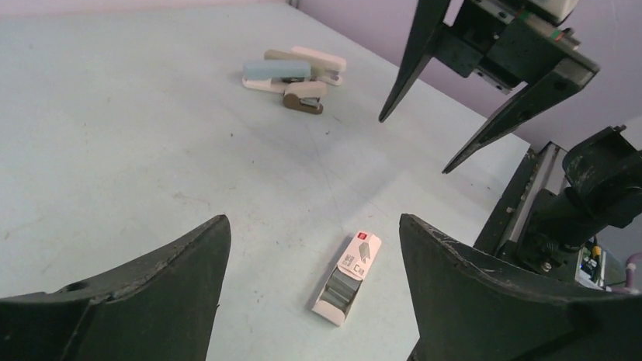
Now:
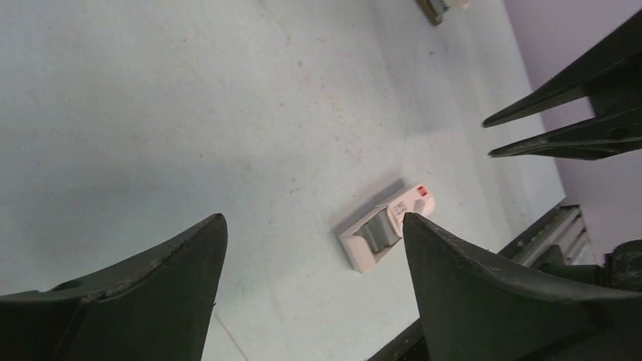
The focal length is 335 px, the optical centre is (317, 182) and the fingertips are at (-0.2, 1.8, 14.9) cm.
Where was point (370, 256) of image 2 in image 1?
[339, 311]
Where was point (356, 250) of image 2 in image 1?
[326, 312]
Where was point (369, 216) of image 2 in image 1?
[326, 281]
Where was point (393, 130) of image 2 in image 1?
[321, 207]
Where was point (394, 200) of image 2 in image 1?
[341, 257]
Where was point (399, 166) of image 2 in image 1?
[341, 228]
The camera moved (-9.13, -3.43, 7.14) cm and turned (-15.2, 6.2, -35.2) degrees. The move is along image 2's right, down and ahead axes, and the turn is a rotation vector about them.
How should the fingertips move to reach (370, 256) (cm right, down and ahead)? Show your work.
Same point in image 1: (339, 311)
Lens distortion: small
With the camera's turn undone = (339, 311) rotated by (15.2, -6.2, 35.2) degrees = (256, 201)
Parallax in x = 256 − 370 = -114 px
Pixels from centre = 256 − 317 = -61 px
Depth = (focal length × move right − pixels from centre × move ahead) ÷ parallax = (335 × (-9.13) − (-61) × 7.14) ÷ (-114) = (-3058.55 − (-435.54)) ÷ (-114) = -2623.01 ÷ (-114) = 23.0 cm
Right of the camera = (x − centre x) × depth ÷ focal length = (370 − 317) × 23.0 ÷ 335 = 3.6 cm
Down from the camera = (y − centre y) × depth ÷ focal length = (256 − 182) × 23.0 ÷ 335 = 5.1 cm
From the fingertips = (right, down, depth) − fingertips = (3.6, 5.1, 23.0) − (-0.2, 1.8, 14.9) = (3.8, 3.3, 8.1) cm
Between the fingers? no
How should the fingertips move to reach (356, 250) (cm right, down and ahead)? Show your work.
Same point in image 1: (326, 312)
Lens distortion: small
With the camera's turn undone = (326, 312) rotated by (15.2, -6.2, 35.2) degrees = (245, 195)
Parallax in x = 245 − 356 = -111 px
Pixels from centre = 245 − 317 = -72 px
Depth = (focal length × move right − pixels from centre × move ahead) ÷ parallax = (335 × (-9.13) − (-72) × 7.14) ÷ (-111) = (-3058.55 − (-514.08)) ÷ (-111) = -2544.47 ÷ (-111) = 22.9 cm
Right of the camera = (x − centre x) × depth ÷ focal length = (356 − 317) × 22.9 ÷ 335 = 2.7 cm
Down from the camera = (y − centre y) × depth ÷ focal length = (250 − 182) × 22.9 ÷ 335 = 4.6 cm
From the fingertips = (right, down, depth) − fingertips = (2.7, 4.6, 22.9) − (-0.2, 1.8, 14.9) = (2.9, 2.8, 8.0) cm
Between the fingers? no
